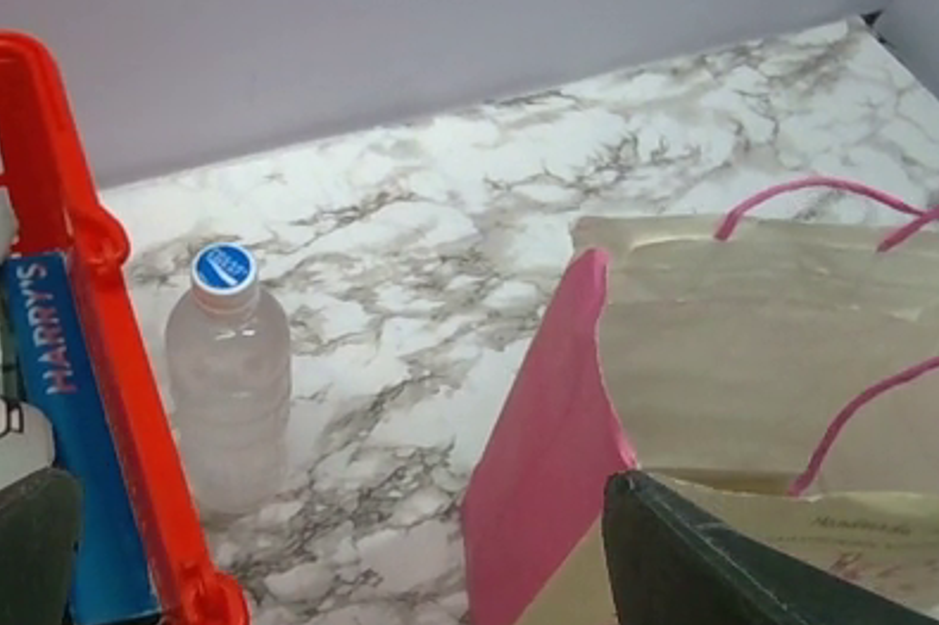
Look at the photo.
Question: Is the paper bag seen at [918, 474] to the gripper's left or to its right? Reply in plain English.
Answer: From what I can see, right.

Question: How far forward is the paper bag seen at [918, 474], measured from the fingertips along where the gripper points? Reply in plain English.
Answer: Still 18.0 cm.

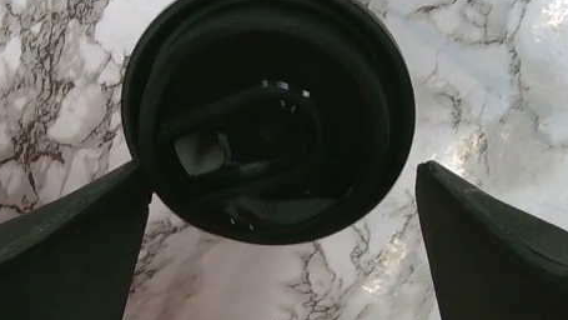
Question: How far forward is the black lid seen at [267, 78], measured from the fingertips along where the gripper points? Reply in plain English.
Answer: Still 1.4 cm.

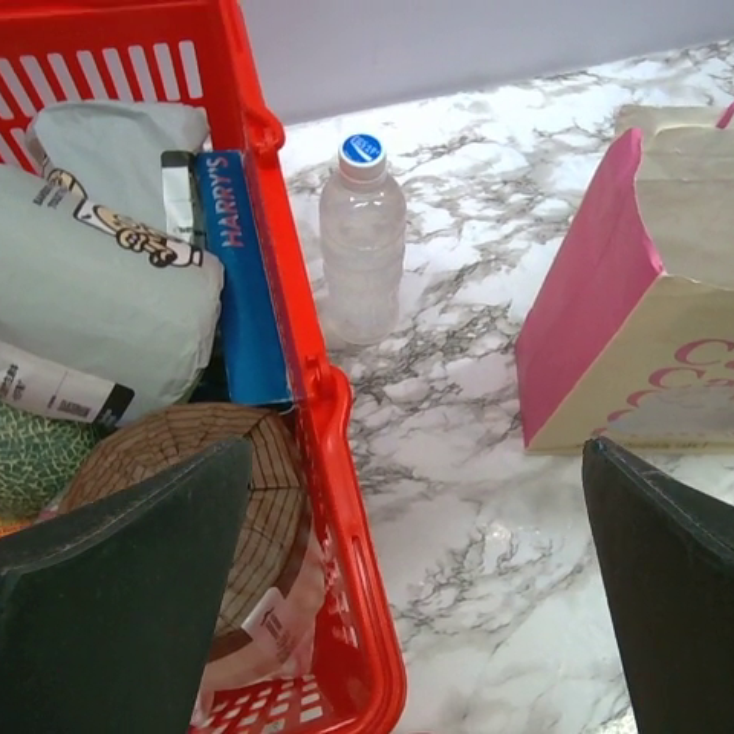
Question: How far forward is the paper bag seen at [638, 335], measured from the fingertips along where the gripper points? Reply in plain English.
Answer: Still 14.6 cm.

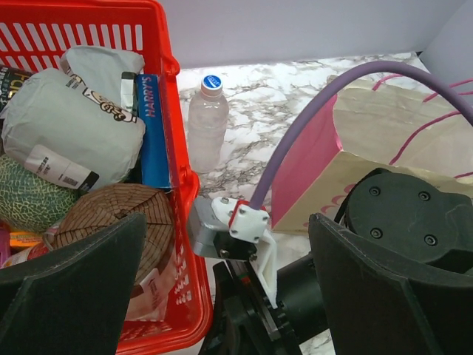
Question: How far forward is the paper bag seen at [366, 129], measured from the fingertips along where the gripper points? Reply in plain English.
Answer: Still 26.7 cm.

